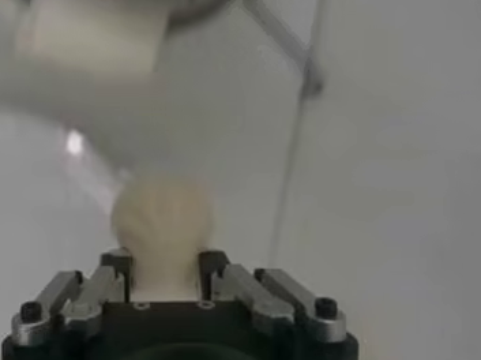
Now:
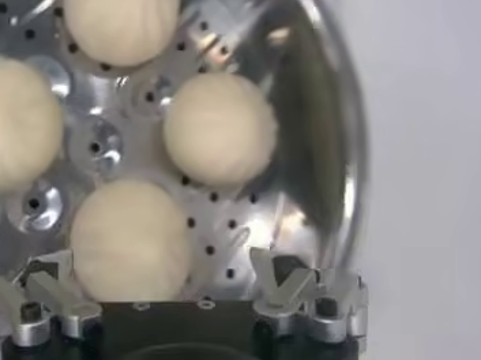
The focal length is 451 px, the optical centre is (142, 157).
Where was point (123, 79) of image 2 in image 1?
out of view
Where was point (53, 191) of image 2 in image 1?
out of view
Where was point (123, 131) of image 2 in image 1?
out of view
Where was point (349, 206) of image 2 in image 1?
out of view
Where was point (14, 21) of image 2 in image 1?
out of view
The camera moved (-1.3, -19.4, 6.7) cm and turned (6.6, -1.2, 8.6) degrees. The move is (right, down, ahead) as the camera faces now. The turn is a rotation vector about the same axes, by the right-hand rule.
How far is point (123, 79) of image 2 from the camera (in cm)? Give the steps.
Match in image 1: out of view, so can't triangulate
Estimated depth ≈ 29.6 cm
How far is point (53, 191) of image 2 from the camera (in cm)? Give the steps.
Match in image 1: out of view, so can't triangulate
Estimated depth ≈ 27.4 cm
